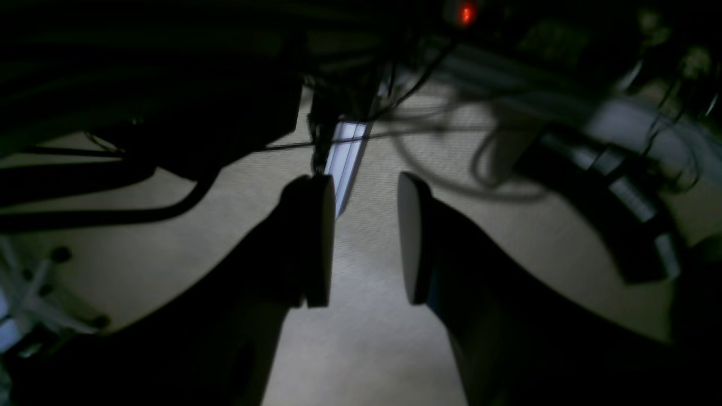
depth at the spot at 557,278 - 76.6 cm.
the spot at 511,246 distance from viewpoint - 75.2 cm.
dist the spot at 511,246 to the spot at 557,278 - 14.8 cm.
